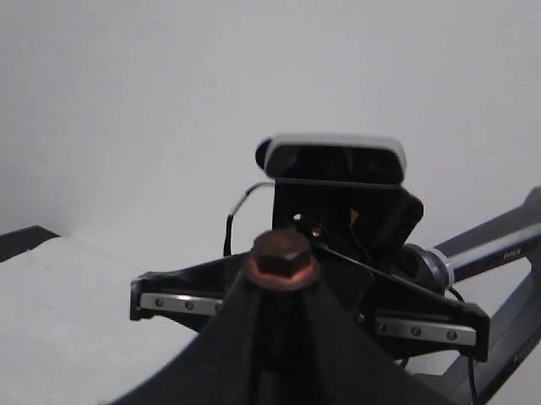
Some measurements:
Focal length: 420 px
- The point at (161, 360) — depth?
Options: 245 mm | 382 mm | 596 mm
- 596 mm
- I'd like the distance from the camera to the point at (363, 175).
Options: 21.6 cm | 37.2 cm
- 21.6 cm
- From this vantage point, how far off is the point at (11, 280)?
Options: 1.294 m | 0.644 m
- 0.644 m
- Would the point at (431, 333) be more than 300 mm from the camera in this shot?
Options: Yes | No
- No
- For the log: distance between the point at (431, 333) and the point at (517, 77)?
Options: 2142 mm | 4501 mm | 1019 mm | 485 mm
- 485 mm
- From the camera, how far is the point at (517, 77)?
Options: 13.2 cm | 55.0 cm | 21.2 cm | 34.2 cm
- 55.0 cm
